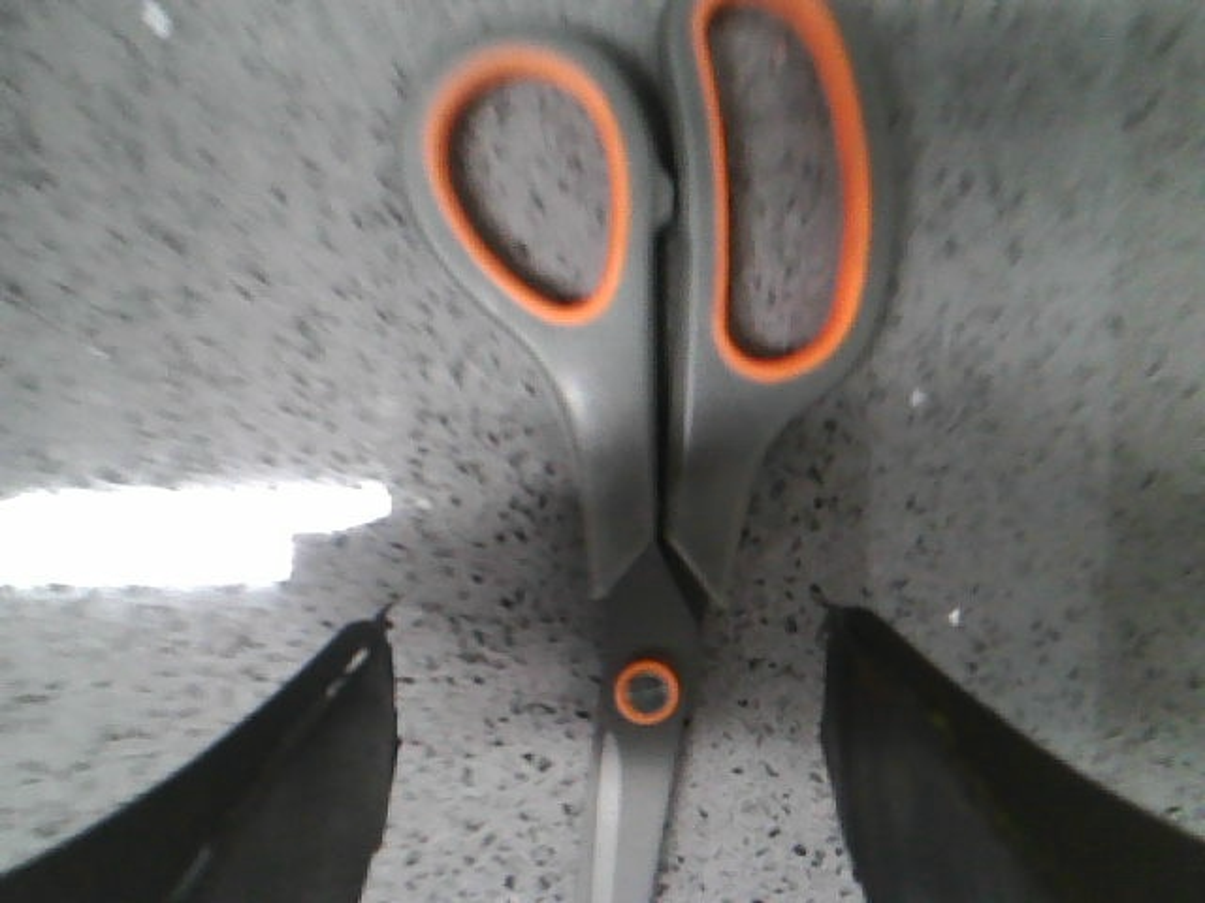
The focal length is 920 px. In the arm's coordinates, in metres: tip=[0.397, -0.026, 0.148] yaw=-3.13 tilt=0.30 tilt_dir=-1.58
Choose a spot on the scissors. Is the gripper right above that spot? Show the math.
Scissors: at (674, 412)
Going straight down, the gripper lands at: (611, 615)
Offset right in the picture ~ 0.011 m
Offset up in the picture ~ 0.033 m
Picture right, in the arm's axes = (cos(yaw), sin(yaw)) = (cos(-3.13), sin(-3.13)) = (-1.000, -0.012)
Picture up, in the arm's axes = (-sin(yaw), cos(yaw)) = (0.012, -1.000)
Move = offset right * picture right + offset up * picture up = 0.011 * (-1.000, -0.012) + 0.033 * (0.012, -1.000) = (-0.011, -0.033) m
Goal = tip + move = (0.397, -0.026) + (-0.011, -0.033) = (0.386, -0.059) m
Distance to move = sqrt((-0.011)**2 + (-0.033)**2) = 0.035 m
Lined up (within 0.02 m)? 0.035 >= 0.02, so no
